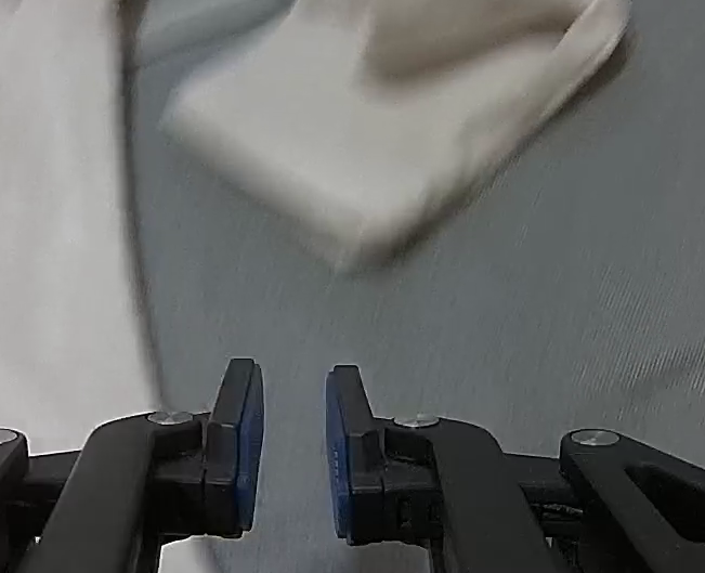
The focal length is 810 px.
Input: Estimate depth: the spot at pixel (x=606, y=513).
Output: around 0.080 m
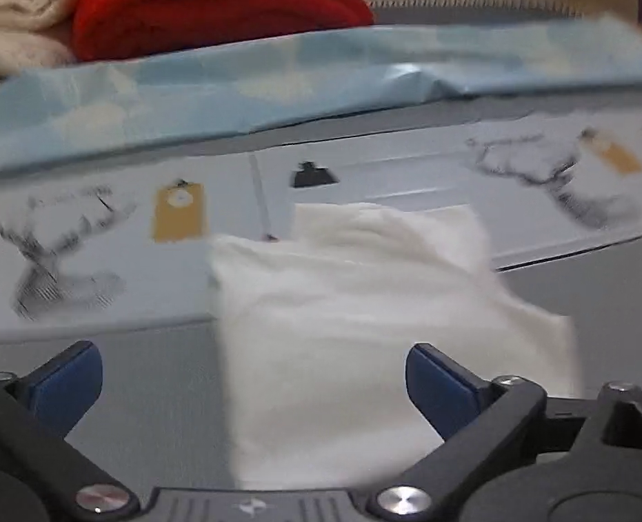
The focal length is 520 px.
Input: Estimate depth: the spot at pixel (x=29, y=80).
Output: around 0.768 m
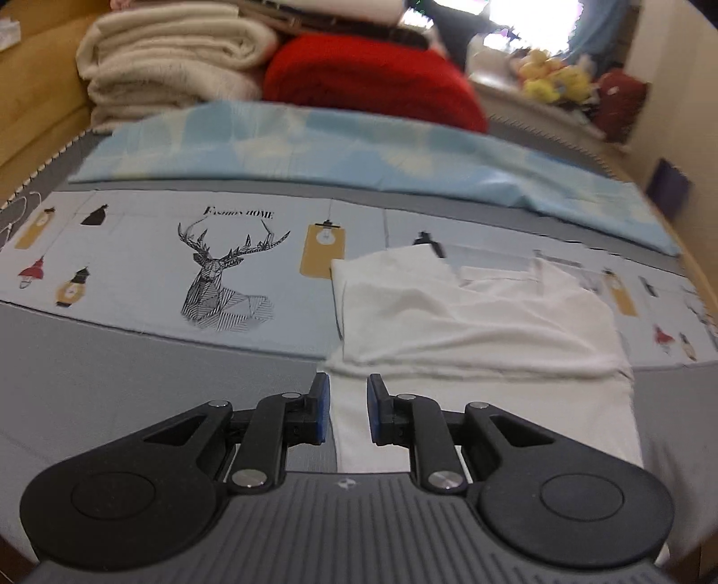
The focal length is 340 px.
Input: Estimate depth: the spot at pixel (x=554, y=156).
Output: around 0.992 m
